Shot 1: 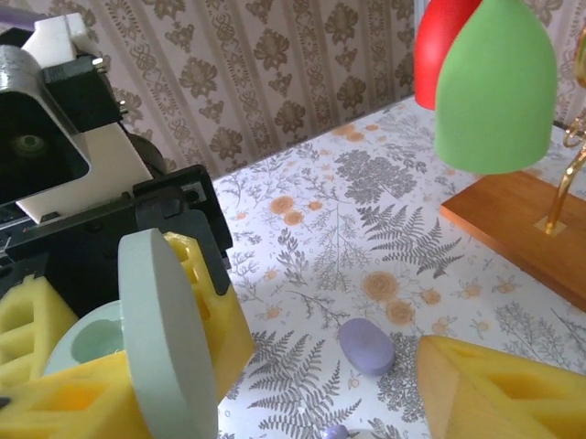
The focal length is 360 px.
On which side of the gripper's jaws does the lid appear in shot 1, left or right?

Left.

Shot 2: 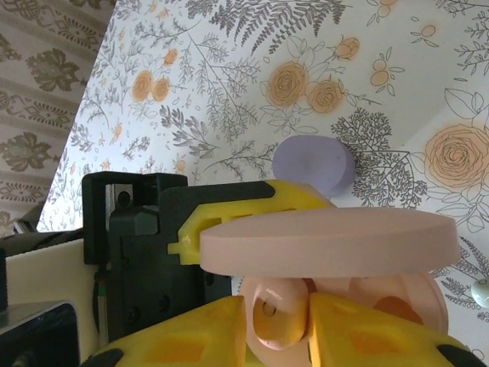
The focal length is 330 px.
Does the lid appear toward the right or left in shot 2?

Right.

